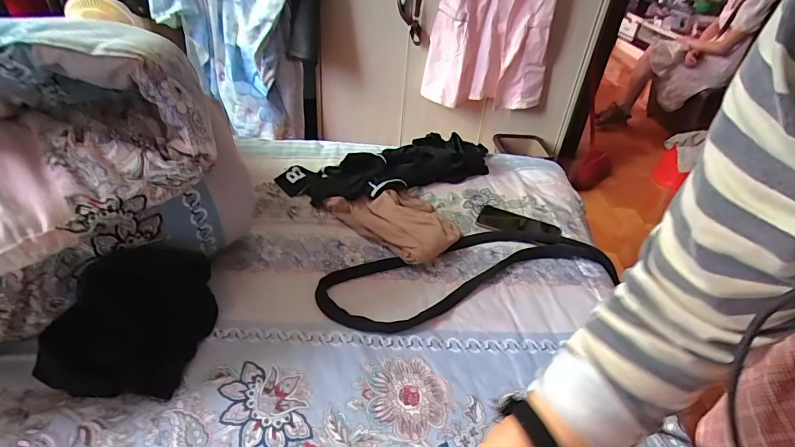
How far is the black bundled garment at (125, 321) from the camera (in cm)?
56.7
